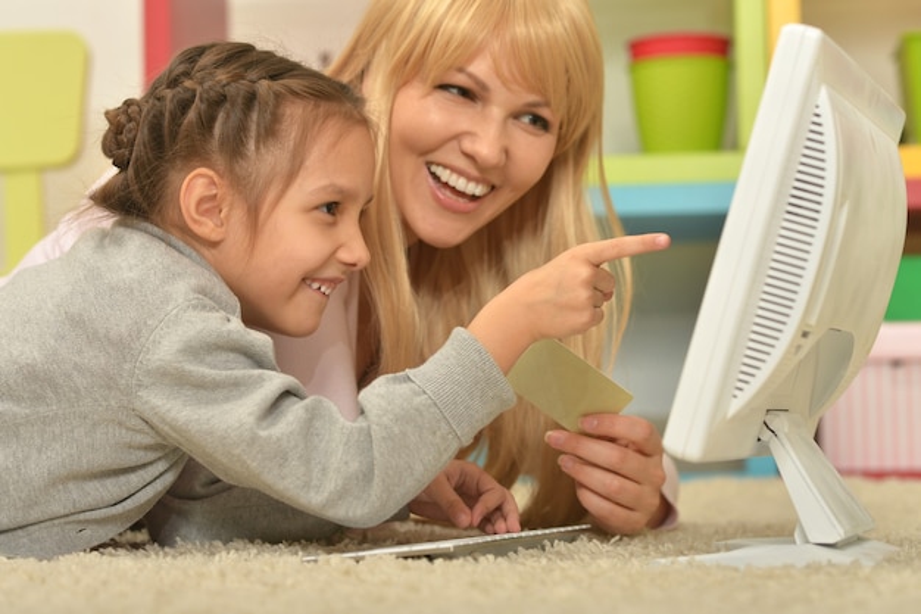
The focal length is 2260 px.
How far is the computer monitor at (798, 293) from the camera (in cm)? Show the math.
Opposite edges: (802, 23), (771, 564)
True span ≈ 34.3 cm
Span in the image = √((802 - 771)² + (564 - 23)²) = 542 px
Depth = focal length · true span / span in the image = 2260 · 34.3 / 542 = 143.0 cm
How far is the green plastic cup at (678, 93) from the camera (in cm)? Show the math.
Opposite edges: (676, 32), (676, 152)
True span ≈ 12.9 cm
Span in the image = 152 - 32 = 120 px
Depth = focal length · true span / span in the image = 2260 · 12.9 / 120 = 242.9 cm
